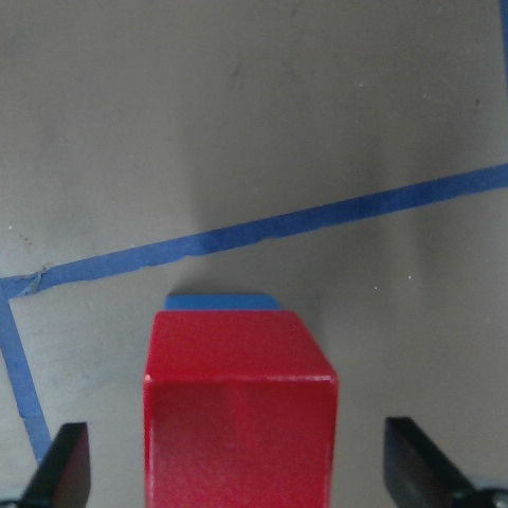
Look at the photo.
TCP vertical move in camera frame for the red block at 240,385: up
